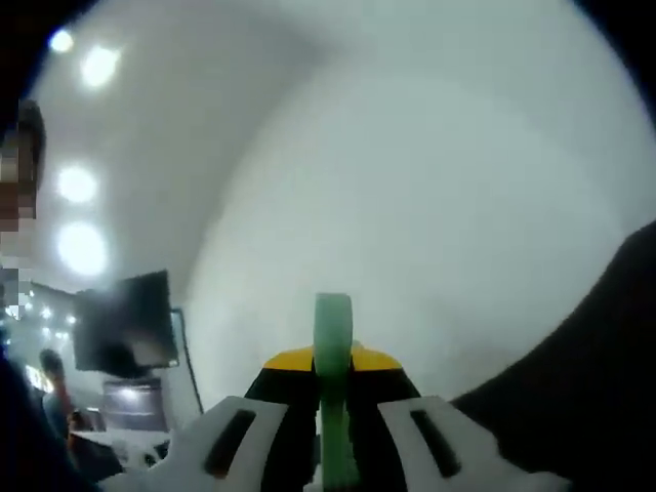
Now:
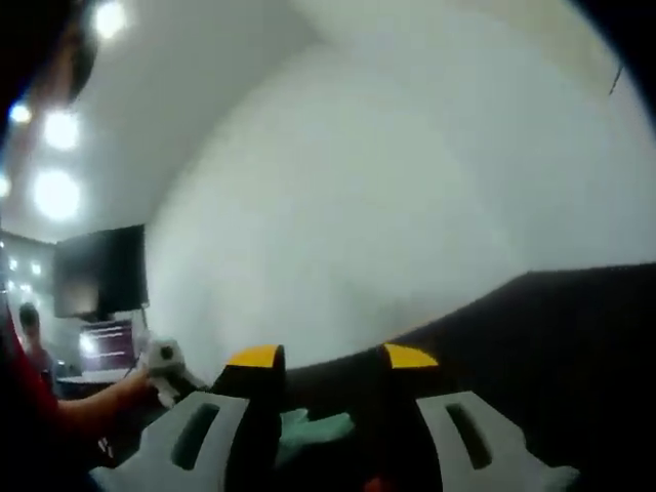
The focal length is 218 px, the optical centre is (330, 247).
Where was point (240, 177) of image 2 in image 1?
[275, 207]
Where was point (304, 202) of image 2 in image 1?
[360, 217]
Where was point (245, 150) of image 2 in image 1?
[276, 176]
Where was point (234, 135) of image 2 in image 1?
[260, 165]
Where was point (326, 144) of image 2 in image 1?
[370, 144]
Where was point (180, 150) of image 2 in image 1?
[206, 191]
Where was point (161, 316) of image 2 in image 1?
[207, 367]
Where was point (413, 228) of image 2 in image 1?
[507, 218]
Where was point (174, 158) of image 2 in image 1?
[201, 201]
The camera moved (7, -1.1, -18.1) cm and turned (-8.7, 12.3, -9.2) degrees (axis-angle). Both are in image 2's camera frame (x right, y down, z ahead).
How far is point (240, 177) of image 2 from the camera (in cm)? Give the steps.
Same point in image 1: (275, 207)
Lens distortion: too large to triangulate
Estimated depth ≈ 101.6 cm
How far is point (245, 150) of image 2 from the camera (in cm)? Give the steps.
Same point in image 1: (276, 176)
Lens distortion: too large to triangulate
Estimated depth ≈ 103.2 cm
